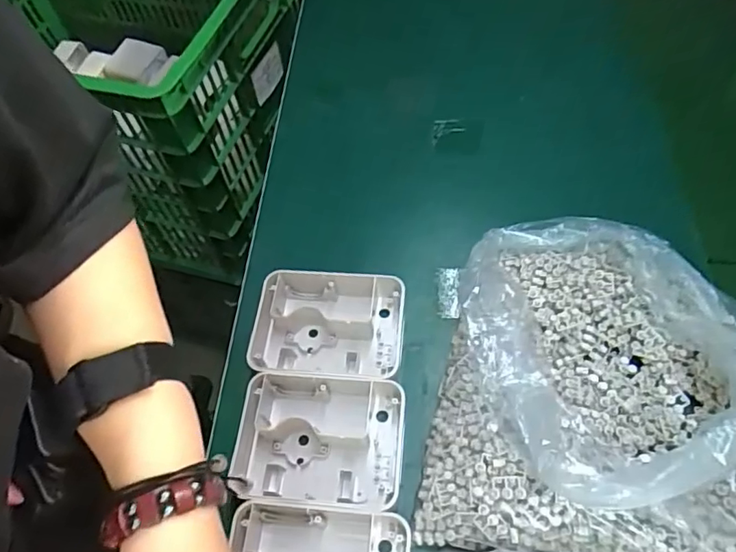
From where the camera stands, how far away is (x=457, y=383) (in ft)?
1.422

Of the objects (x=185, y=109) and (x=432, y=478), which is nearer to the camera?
(x=432, y=478)

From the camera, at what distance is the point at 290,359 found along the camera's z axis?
0.486 meters

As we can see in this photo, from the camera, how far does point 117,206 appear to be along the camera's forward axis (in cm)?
28.7

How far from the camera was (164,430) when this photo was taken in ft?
0.837

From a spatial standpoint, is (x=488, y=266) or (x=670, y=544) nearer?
(x=670, y=544)

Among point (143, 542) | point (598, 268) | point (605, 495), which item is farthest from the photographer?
point (598, 268)

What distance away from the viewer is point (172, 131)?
645 millimetres

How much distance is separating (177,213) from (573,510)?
0.658 m

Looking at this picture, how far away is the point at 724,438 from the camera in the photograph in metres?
0.322

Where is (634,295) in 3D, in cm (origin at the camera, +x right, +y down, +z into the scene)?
(22.7, 1.7, 46.9)

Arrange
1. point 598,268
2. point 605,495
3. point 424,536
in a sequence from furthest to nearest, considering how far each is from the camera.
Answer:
point 598,268 → point 424,536 → point 605,495

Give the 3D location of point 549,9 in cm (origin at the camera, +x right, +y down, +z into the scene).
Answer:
(35.3, -51.7, 106.8)

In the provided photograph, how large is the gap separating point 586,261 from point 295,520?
0.322m

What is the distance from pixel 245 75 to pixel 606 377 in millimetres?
578

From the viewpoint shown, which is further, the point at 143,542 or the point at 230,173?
the point at 230,173

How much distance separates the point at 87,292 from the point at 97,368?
0.129 feet

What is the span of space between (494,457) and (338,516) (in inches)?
5.13

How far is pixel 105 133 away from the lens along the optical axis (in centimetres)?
28.1

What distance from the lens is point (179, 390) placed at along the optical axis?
0.864ft

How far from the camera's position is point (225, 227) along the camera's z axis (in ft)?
2.624

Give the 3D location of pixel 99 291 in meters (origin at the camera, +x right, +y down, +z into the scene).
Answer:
(-0.131, 0.008, 0.269)

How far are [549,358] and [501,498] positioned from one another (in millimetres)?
119
